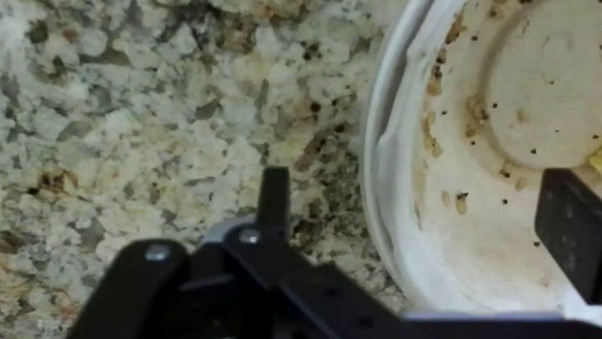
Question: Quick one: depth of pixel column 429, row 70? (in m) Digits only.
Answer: 0.164

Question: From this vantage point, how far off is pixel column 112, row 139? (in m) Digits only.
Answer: 0.226

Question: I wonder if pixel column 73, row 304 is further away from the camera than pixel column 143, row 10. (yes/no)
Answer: Yes.

